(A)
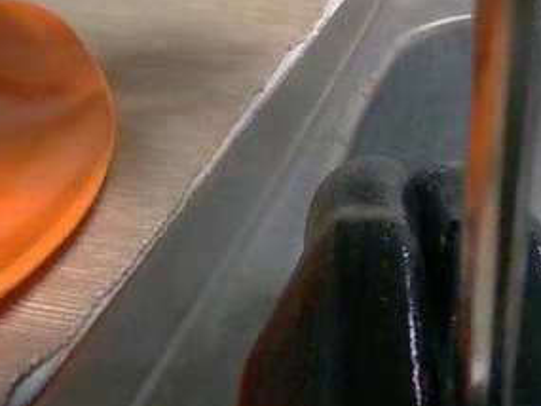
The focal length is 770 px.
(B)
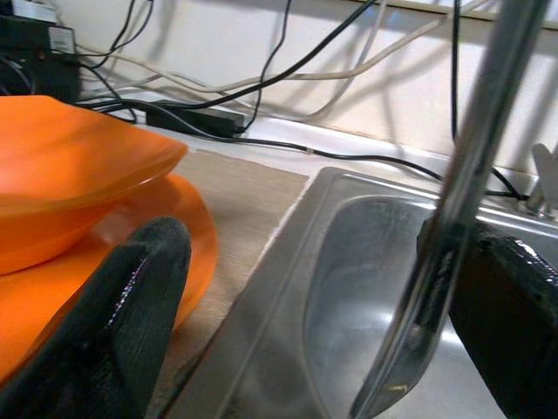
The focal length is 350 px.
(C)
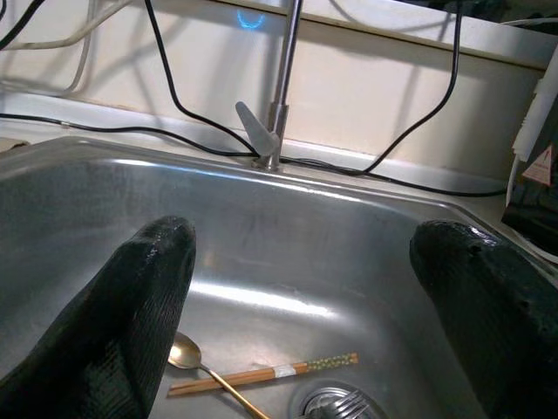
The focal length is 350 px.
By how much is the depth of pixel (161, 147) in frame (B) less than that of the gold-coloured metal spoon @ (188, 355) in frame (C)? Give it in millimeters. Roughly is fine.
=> 167
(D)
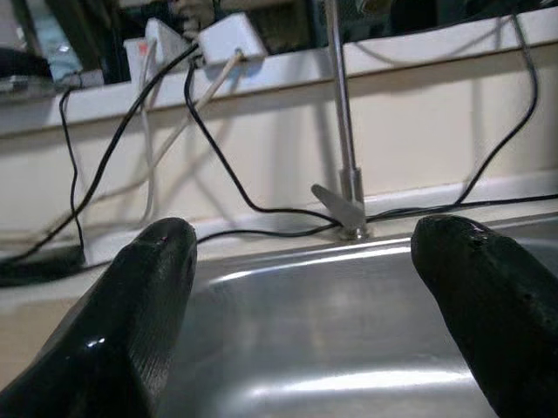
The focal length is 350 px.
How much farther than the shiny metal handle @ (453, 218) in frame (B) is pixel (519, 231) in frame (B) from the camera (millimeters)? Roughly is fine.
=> 329
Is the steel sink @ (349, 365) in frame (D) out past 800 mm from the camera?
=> No.
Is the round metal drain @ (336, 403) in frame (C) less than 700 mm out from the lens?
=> Yes.
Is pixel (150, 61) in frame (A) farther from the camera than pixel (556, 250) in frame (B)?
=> No.
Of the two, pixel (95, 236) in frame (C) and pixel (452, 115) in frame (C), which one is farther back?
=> pixel (452, 115) in frame (C)
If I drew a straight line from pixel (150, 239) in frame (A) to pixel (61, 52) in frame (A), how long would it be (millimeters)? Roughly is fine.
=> 90
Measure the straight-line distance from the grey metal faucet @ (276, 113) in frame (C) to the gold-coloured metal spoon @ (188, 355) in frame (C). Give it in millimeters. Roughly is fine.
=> 317
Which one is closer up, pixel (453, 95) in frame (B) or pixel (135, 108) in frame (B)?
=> pixel (453, 95) in frame (B)
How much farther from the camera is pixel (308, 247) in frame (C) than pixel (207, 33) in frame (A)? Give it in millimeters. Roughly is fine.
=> 147
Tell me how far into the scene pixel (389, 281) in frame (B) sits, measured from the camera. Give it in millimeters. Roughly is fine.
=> 448
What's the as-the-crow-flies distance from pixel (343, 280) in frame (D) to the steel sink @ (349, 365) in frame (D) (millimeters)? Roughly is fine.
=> 117
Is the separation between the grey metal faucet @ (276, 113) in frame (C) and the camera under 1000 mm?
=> Yes.
